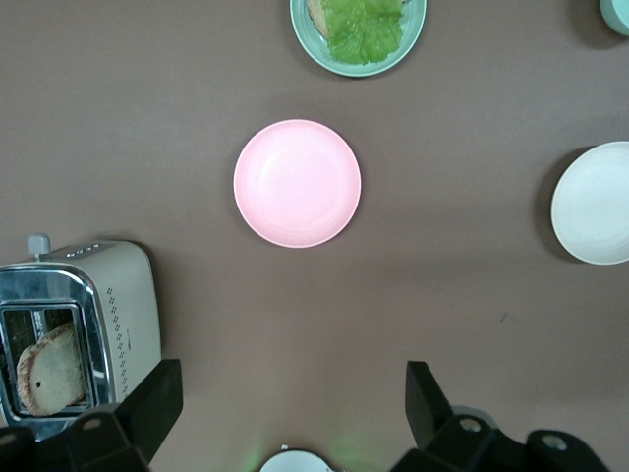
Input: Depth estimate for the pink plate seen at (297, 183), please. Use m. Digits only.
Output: 0.619
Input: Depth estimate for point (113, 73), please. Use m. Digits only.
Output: 0.589
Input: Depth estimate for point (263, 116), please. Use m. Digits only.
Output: 0.604
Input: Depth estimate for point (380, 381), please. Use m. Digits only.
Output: 0.688
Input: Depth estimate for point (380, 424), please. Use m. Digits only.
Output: 0.705
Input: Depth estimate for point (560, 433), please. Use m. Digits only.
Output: 0.100
